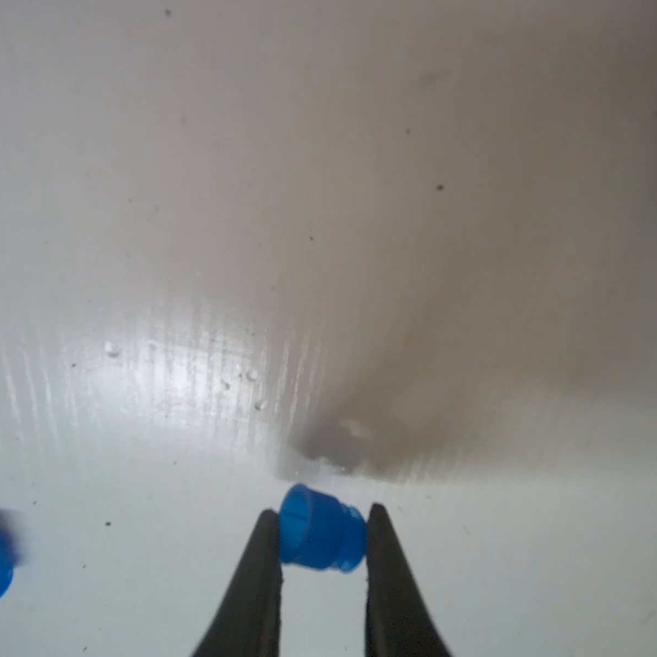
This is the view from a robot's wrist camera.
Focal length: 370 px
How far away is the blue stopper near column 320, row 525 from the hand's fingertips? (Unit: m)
0.011 m.
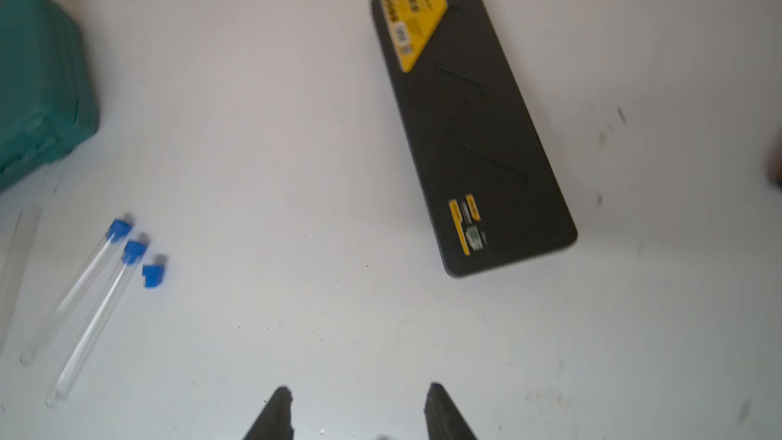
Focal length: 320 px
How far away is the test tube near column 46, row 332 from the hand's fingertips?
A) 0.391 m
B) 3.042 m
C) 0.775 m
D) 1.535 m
A) 0.391 m
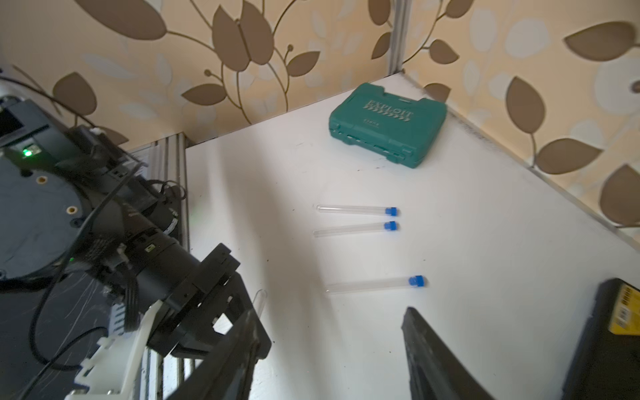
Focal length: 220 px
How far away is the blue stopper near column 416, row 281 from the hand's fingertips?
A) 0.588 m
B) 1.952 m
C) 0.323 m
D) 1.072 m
C) 0.323 m
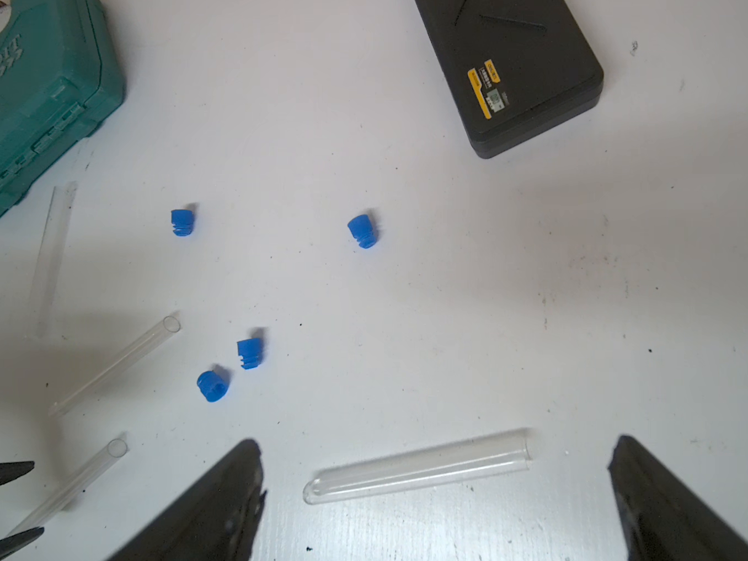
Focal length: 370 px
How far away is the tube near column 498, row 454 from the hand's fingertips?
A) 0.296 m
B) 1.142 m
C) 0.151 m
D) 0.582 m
C) 0.151 m
